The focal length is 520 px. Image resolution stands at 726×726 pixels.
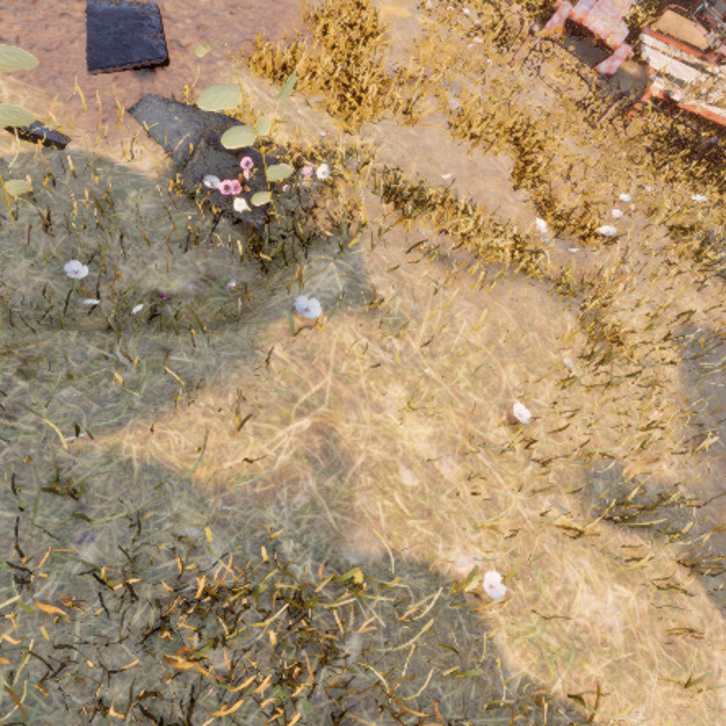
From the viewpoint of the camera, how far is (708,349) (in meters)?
8.31

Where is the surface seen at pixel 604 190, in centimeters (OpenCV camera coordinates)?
(419, -300, 1011)

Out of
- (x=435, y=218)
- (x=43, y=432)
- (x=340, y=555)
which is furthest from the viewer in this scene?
(x=435, y=218)

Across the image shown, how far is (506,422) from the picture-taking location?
204 inches

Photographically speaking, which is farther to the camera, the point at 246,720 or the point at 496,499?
the point at 496,499

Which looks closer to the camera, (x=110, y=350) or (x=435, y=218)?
(x=110, y=350)

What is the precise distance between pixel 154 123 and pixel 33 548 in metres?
5.66

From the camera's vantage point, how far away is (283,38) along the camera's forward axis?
8.32 m

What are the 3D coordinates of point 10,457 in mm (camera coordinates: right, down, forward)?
(-2412, 643, 3285)

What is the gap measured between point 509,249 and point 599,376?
1926 mm

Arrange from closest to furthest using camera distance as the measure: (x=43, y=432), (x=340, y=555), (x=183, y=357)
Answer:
(x=43, y=432) < (x=340, y=555) < (x=183, y=357)

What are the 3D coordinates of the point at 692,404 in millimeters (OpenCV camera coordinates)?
(3957, 547, 6861)

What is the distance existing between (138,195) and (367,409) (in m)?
3.92

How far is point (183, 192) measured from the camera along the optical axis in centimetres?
647

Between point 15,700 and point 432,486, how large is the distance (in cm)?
333

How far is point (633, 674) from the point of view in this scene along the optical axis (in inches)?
181

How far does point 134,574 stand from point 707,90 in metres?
13.6

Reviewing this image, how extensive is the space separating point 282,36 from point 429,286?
5.80 meters

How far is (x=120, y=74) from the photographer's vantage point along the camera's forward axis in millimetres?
7048

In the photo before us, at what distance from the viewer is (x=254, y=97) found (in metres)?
7.93

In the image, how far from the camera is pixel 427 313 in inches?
228

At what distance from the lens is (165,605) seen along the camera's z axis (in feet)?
10.6
